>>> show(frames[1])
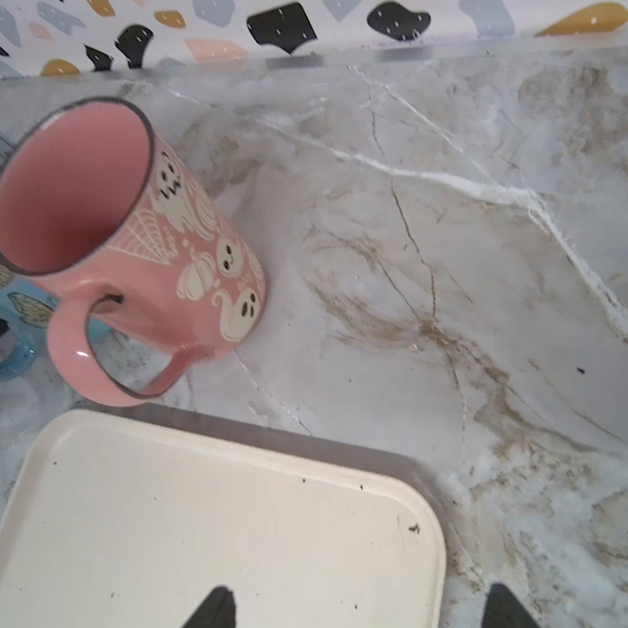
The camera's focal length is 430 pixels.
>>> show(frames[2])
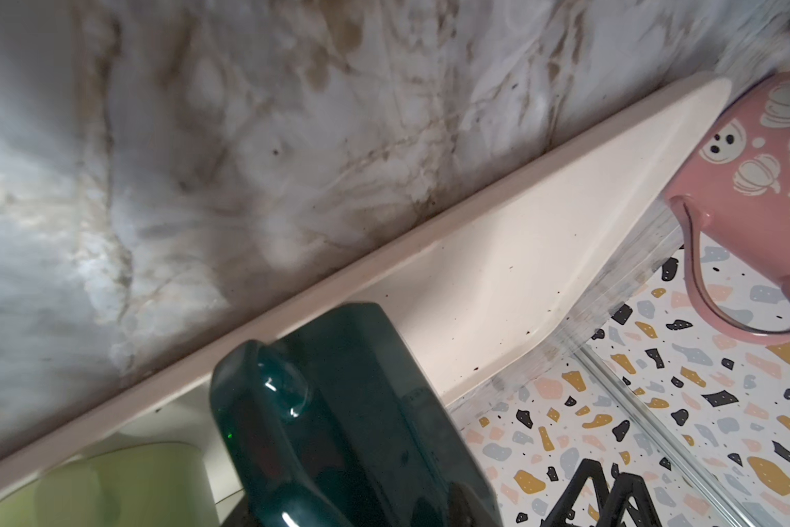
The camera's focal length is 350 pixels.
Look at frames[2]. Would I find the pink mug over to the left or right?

Right

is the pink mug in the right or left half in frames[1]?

Left

